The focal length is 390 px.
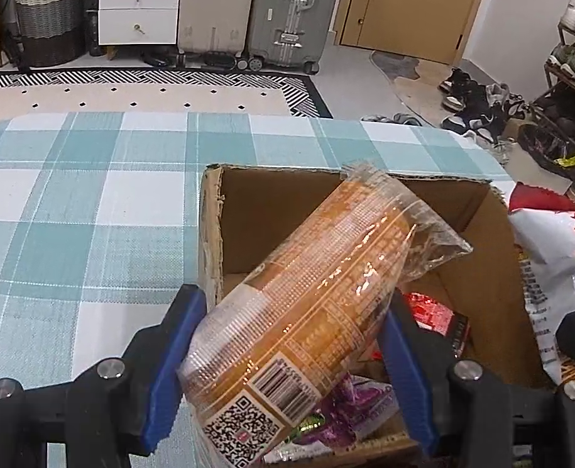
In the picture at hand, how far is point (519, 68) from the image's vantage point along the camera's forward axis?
214.0 cm

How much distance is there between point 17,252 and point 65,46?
180.7 centimetres

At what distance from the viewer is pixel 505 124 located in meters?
1.74

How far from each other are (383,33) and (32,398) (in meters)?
2.77

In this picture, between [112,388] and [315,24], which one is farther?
[315,24]

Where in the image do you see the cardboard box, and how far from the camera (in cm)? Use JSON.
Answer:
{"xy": [210, 239], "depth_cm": 19.6}

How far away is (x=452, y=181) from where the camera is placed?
0.27m

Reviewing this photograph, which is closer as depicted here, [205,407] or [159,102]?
[205,407]

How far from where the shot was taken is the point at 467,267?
0.30 meters

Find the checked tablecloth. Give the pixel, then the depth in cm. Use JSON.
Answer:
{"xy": [49, 228], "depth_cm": 31.6}

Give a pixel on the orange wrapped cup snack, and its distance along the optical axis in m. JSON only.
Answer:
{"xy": [319, 284], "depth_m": 0.112}

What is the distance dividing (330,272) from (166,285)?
0.736ft

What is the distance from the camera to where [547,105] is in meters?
1.68

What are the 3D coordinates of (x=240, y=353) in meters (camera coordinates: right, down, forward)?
(-0.013, 0.032, 0.101)

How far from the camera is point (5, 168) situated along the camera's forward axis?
1.154ft

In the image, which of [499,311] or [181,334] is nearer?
[181,334]

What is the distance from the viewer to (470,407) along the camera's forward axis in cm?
6.5

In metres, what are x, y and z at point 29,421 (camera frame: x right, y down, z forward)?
(-0.054, 0.041, 0.061)

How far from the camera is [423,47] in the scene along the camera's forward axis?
2.48 meters

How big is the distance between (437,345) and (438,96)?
89.21 inches
